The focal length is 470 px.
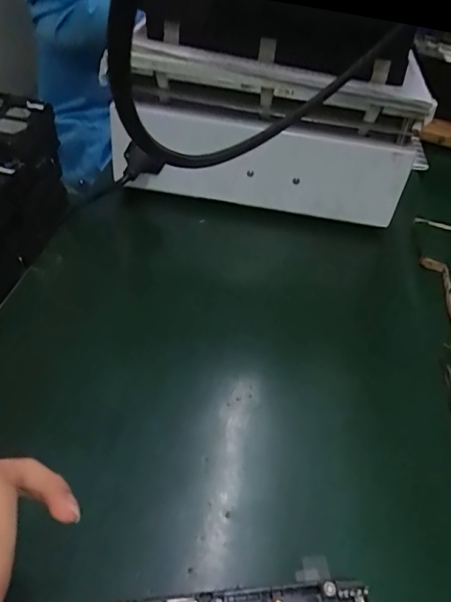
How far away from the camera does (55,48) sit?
829 mm

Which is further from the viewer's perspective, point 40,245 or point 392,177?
point 40,245

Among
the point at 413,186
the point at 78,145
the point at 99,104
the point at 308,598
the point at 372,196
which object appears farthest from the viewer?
the point at 78,145

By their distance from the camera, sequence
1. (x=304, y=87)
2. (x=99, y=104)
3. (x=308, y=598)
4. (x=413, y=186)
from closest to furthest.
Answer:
1. (x=308, y=598)
2. (x=304, y=87)
3. (x=413, y=186)
4. (x=99, y=104)

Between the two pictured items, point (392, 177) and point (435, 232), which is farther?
point (435, 232)

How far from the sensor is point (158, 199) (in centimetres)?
51.3

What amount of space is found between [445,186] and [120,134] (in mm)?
533

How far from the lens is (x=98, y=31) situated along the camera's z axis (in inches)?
30.17

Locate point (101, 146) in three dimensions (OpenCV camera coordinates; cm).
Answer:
(-26.0, -32.4, 100.0)

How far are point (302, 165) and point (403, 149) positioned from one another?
3.79 inches

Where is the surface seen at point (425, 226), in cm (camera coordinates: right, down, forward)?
(22.2, -8.3, 52.8)

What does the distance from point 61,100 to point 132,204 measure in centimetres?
63.9

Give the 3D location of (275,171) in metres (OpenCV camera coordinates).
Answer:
(0.051, -0.134, 0.490)

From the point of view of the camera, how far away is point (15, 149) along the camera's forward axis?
669 millimetres

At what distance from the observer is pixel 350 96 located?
426 mm

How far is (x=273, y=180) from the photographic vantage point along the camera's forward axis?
503mm

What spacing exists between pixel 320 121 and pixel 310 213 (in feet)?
0.317

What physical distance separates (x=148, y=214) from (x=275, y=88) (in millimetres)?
186

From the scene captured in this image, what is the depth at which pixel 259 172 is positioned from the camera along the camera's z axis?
498mm

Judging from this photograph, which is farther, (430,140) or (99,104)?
(99,104)

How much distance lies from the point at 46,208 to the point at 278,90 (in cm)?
44.5

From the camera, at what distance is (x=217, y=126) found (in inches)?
18.81

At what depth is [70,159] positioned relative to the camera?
1072mm
